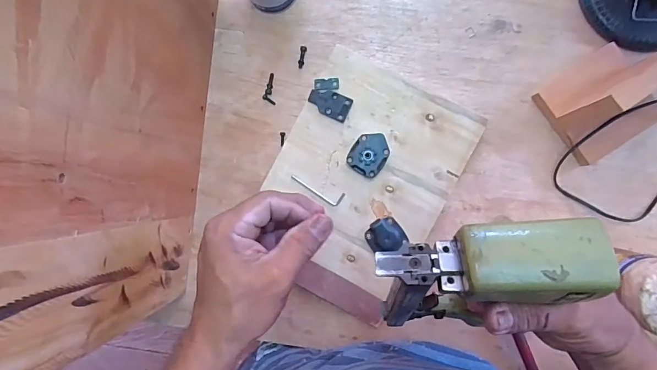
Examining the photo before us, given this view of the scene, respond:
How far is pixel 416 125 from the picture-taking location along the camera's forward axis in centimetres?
48.2

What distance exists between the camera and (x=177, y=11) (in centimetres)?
41.0

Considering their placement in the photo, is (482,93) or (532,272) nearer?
(532,272)

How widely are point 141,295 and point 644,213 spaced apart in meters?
0.570

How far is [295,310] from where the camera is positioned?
0.498 m

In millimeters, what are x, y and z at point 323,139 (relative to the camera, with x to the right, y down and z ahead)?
(-6, -56, 488)

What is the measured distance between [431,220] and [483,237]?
0.245m

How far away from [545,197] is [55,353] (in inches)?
19.85

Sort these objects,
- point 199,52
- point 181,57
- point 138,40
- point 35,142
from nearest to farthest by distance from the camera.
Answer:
point 35,142
point 138,40
point 181,57
point 199,52

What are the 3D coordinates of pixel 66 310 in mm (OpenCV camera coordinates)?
(-193, 92, 292)

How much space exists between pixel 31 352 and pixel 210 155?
291 millimetres

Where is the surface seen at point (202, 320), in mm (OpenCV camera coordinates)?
(-87, 93, 272)

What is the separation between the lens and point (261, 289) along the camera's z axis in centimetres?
26.8

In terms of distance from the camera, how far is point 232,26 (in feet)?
1.649

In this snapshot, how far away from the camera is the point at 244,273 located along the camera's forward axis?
0.879ft

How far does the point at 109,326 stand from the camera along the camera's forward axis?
35.5 cm

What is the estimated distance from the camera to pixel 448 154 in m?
0.478

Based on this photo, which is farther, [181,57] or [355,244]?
[355,244]

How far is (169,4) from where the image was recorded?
39.3 cm

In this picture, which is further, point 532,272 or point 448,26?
point 448,26

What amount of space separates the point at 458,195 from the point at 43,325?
1.378ft

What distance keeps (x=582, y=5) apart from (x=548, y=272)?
40.6 centimetres

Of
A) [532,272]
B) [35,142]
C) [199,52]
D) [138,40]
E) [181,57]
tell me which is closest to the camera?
[532,272]
